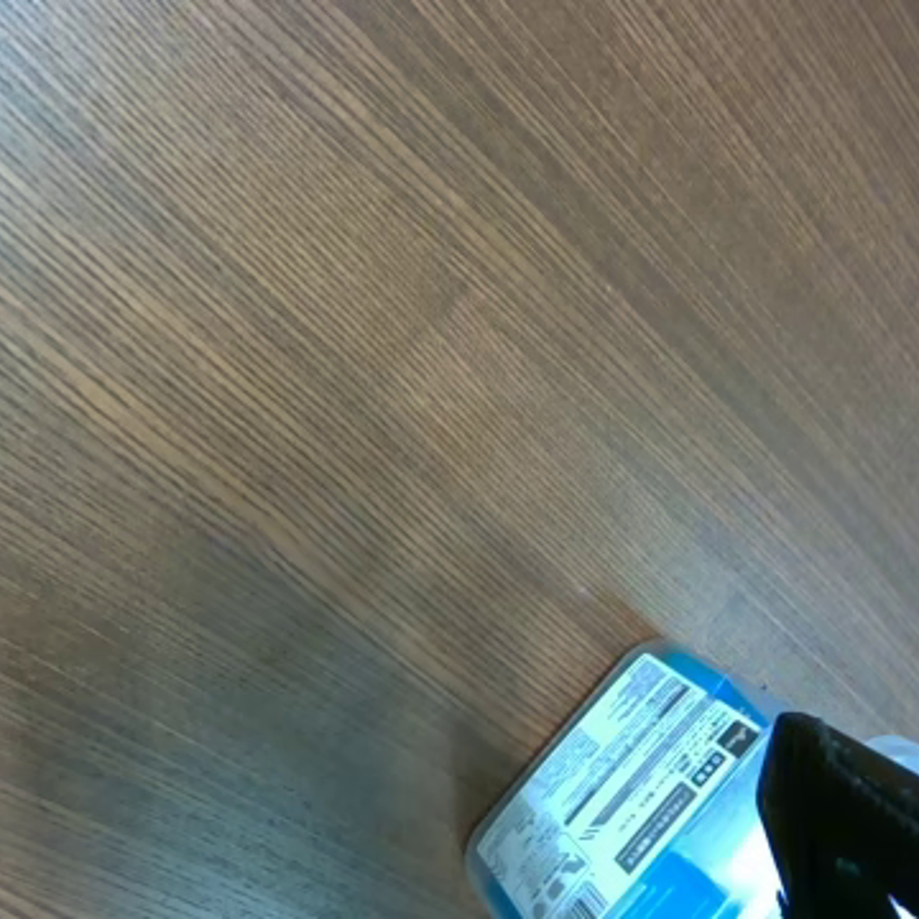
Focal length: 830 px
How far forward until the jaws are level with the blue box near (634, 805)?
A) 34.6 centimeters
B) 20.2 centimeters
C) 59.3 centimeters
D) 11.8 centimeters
D

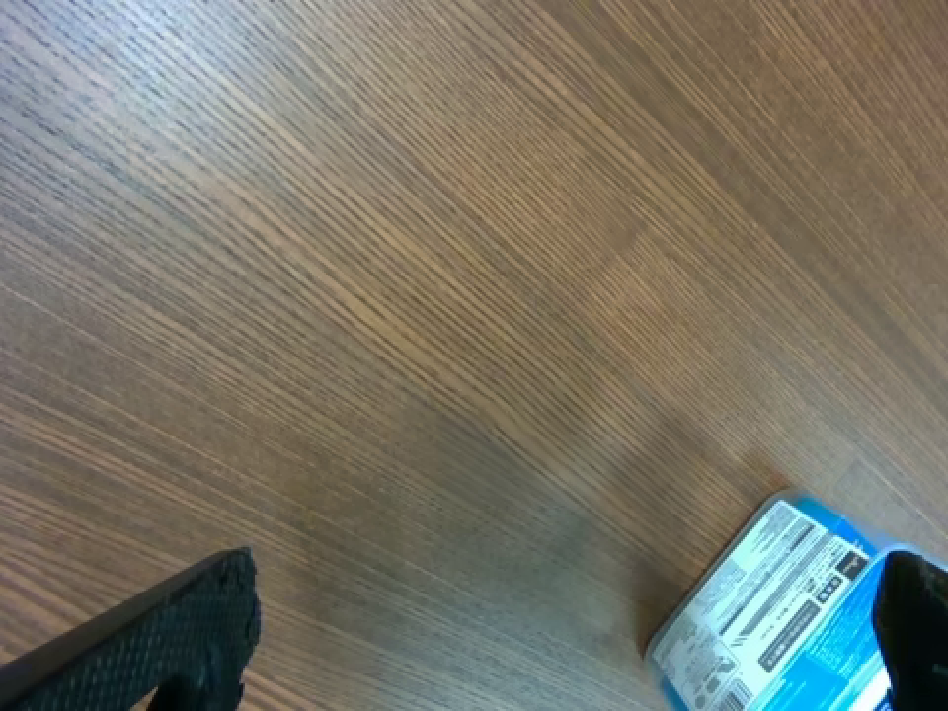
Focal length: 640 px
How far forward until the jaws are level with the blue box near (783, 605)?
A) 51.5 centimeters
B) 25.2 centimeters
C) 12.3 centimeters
C

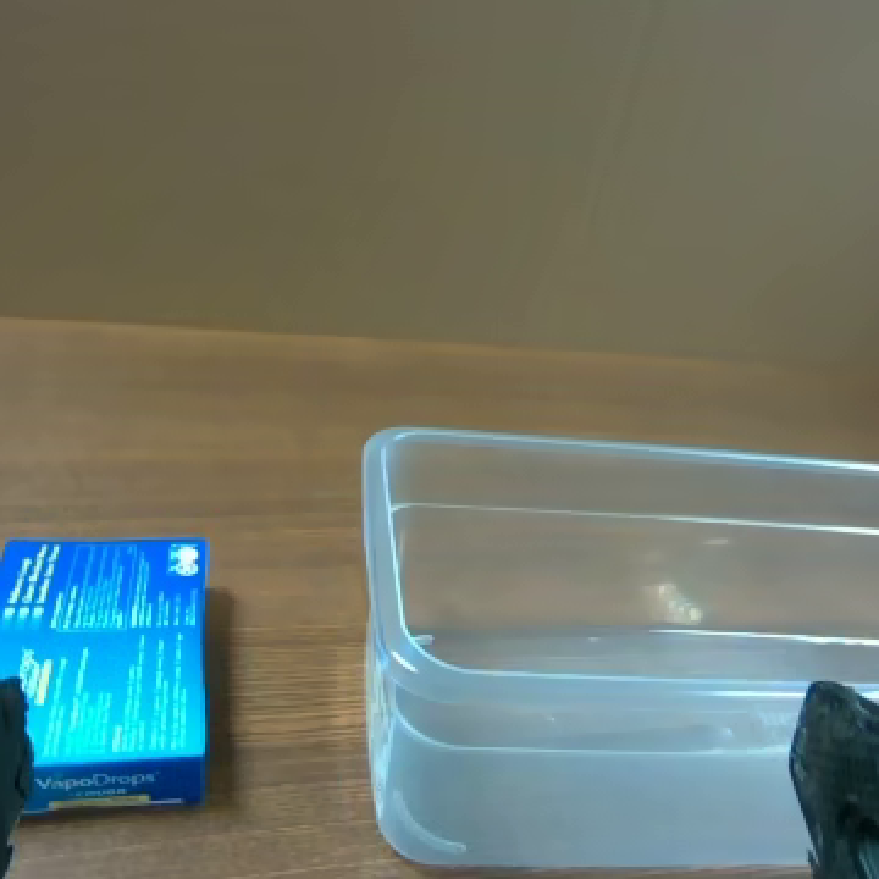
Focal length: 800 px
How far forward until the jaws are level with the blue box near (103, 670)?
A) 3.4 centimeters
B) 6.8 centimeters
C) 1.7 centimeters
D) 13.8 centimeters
D

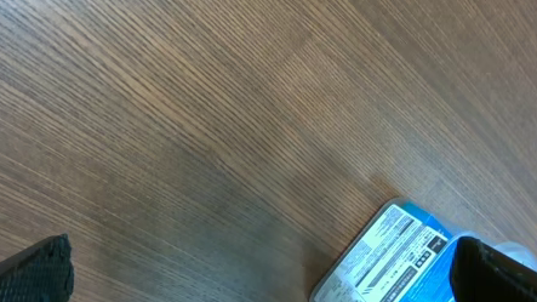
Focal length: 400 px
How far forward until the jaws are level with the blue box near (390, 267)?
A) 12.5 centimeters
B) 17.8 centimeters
A

